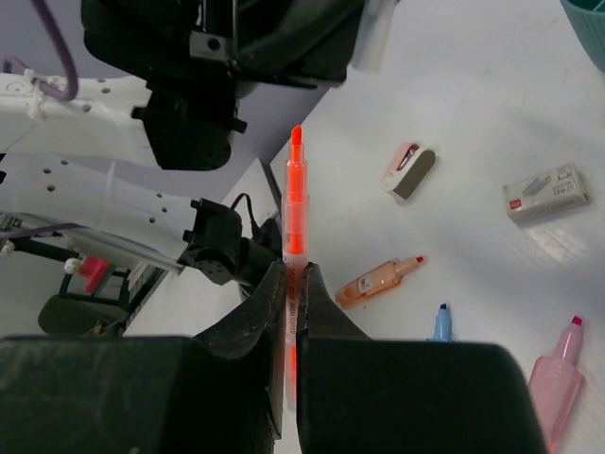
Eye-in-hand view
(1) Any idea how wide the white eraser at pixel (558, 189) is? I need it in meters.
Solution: ~0.032 metres
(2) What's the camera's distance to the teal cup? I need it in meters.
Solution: ~0.247 metres
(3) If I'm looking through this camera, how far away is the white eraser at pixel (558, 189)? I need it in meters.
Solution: ~0.283 metres
